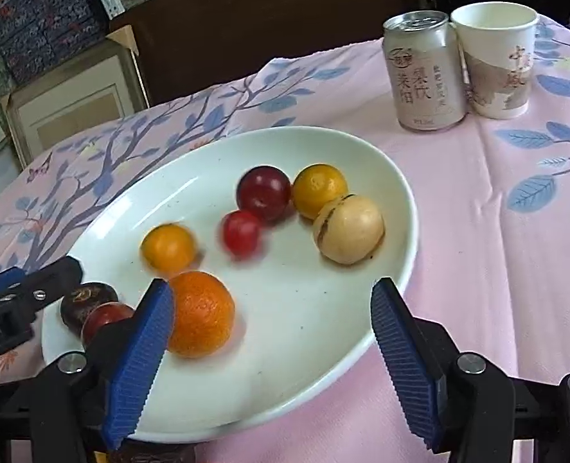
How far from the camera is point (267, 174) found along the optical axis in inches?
10.48

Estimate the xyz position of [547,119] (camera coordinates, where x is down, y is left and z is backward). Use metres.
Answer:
(-0.084, -0.214, -0.261)

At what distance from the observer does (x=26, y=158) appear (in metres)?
1.28

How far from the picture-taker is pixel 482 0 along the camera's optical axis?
30.65 inches

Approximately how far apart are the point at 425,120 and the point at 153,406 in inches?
11.33

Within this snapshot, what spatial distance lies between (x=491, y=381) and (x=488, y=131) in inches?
10.44

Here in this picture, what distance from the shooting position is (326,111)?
387mm

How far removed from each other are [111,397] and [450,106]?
31.1 centimetres

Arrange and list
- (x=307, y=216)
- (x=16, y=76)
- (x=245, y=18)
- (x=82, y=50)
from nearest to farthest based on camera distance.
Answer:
(x=307, y=216) → (x=245, y=18) → (x=82, y=50) → (x=16, y=76)

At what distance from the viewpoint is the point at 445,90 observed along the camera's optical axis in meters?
0.28

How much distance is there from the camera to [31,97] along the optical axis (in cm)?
115.9

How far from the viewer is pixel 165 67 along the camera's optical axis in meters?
1.08

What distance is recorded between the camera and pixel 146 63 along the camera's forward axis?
1.08m

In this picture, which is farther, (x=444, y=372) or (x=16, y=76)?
(x=16, y=76)

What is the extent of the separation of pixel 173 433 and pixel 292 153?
22.8 cm

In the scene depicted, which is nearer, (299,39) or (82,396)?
(82,396)

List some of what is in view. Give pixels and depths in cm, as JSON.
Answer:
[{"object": "paper cup", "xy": [497, 60], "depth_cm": 24.8}, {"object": "big orange tangerine", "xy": [200, 322], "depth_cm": 19.5}, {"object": "pink drink can", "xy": [423, 72], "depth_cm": 27.5}]

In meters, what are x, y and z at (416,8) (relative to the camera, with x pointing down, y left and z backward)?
(-0.588, -0.361, -0.896)
